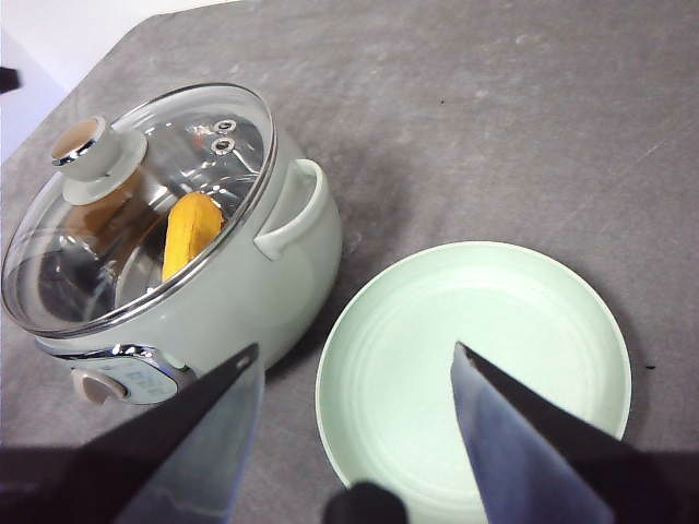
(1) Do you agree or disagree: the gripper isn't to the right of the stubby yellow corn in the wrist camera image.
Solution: Disagree
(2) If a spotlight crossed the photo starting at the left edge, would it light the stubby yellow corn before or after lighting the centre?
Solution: Before
